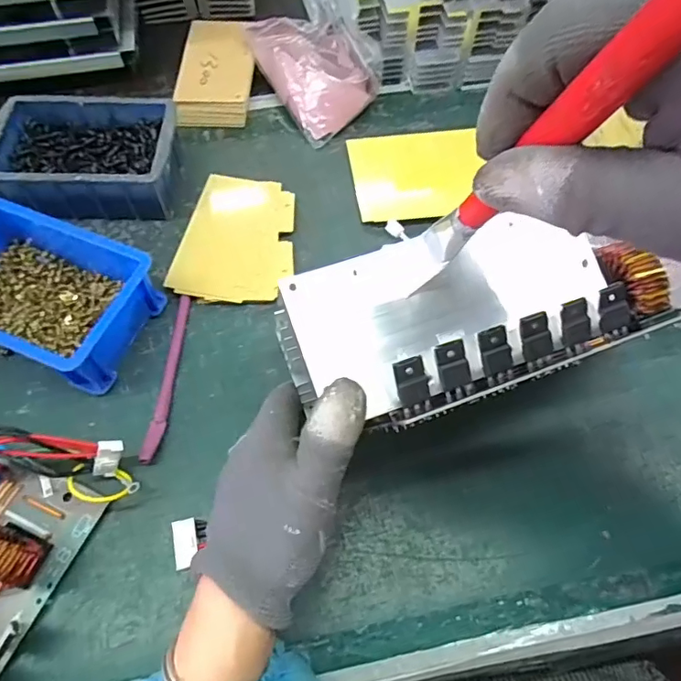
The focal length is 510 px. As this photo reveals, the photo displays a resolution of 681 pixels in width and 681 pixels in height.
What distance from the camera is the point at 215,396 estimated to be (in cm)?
37.2

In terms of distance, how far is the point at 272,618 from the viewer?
0.232 m

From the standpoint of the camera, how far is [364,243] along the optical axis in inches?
16.92

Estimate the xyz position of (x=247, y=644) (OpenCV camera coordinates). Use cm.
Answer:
(-4.2, 13.8, 23.1)

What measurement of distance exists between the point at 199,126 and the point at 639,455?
468mm

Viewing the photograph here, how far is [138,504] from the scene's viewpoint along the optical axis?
0.337m

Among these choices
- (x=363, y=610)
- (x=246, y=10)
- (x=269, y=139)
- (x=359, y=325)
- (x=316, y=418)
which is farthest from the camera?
(x=246, y=10)

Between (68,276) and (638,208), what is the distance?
39.9 centimetres

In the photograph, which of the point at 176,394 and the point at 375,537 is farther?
the point at 176,394

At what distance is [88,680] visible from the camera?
289 mm

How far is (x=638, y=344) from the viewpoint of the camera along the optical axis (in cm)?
39.4

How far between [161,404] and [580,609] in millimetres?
302

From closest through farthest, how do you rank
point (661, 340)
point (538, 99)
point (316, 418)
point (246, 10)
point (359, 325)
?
point (538, 99)
point (316, 418)
point (359, 325)
point (661, 340)
point (246, 10)

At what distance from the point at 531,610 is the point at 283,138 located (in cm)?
43.8

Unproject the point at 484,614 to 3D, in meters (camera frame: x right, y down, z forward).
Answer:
(0.087, 0.165, 0.308)

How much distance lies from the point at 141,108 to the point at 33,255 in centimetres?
16.0

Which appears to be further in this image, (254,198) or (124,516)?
(254,198)

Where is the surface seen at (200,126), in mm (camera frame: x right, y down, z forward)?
(-135, -207, 495)

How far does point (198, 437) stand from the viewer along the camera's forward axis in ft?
1.179

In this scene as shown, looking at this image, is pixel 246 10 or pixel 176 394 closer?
pixel 176 394

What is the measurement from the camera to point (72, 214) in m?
0.435

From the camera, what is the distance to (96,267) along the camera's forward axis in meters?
0.404

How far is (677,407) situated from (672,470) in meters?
0.049
